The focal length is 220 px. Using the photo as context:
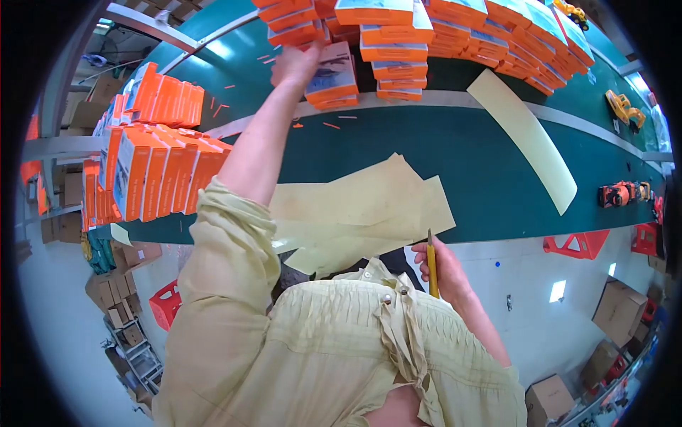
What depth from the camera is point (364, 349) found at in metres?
0.172

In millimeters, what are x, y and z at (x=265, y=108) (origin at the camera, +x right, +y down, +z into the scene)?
(-105, -145, 233)

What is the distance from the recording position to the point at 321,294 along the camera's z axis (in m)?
0.231

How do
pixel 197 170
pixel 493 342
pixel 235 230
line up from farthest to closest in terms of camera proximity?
pixel 197 170 → pixel 493 342 → pixel 235 230

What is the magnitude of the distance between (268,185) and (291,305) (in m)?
0.140

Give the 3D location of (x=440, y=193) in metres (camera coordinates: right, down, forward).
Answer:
(0.190, -0.063, 0.424)

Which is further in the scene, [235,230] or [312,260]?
[312,260]

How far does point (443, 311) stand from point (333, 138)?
1.277ft

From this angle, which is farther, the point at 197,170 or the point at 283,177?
the point at 283,177

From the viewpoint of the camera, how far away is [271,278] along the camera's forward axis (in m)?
0.247

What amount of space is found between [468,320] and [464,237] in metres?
0.190

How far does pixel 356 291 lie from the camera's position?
0.231m

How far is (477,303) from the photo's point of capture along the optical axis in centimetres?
30.3

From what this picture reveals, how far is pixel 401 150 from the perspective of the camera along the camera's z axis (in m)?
0.424

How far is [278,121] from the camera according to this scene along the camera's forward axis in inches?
9.61

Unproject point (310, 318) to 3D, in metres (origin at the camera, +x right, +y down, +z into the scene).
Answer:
(-0.039, 0.095, 0.202)

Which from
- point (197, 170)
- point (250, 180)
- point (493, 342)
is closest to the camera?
point (250, 180)

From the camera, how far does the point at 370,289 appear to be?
0.235 metres

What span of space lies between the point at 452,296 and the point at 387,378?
22.1cm

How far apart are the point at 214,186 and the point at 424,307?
264 millimetres

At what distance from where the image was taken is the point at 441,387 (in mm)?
138

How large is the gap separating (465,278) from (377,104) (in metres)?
0.380
